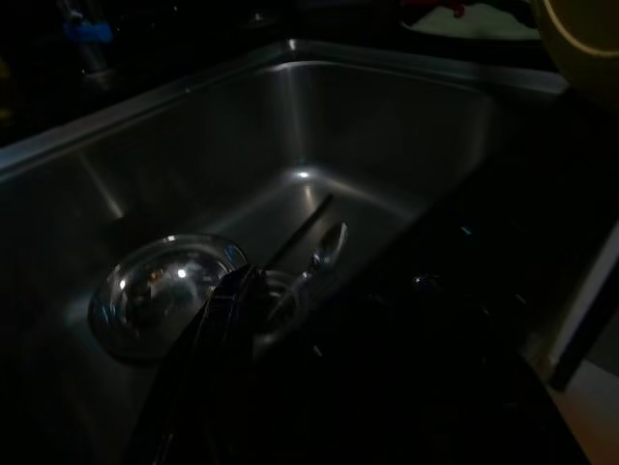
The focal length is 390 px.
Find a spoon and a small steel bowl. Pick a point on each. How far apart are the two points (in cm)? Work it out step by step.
Spoon: at (324, 247), depth ~ 47.5 cm
Small steel bowl: at (163, 296), depth ~ 43.8 cm
Gap in the image plane ~ 19.1 cm
Depth gap = 47.5 - 43.8 = 3.7 cm
Straight-line distance = sqrt(gap in the image plane**2 + depth gap**2) = sqrt(19.1**2 + 3.7**2) = 19.5 cm
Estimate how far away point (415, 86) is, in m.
0.459
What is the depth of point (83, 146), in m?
0.422
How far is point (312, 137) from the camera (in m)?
0.583
